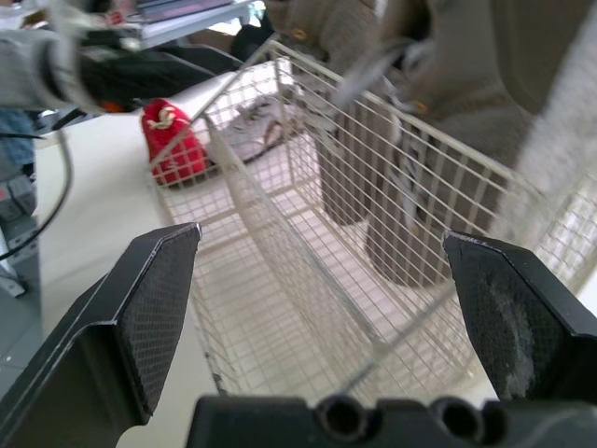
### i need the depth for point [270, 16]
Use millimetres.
Maybe 262 mm.

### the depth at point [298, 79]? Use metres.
The depth is 0.280 m.

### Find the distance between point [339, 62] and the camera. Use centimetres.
24.4 cm, roughly.

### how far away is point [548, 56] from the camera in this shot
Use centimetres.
Roughly 11.3 cm from the viewpoint.

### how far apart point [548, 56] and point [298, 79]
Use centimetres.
About 19.3 cm.

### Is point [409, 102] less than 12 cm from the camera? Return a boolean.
False

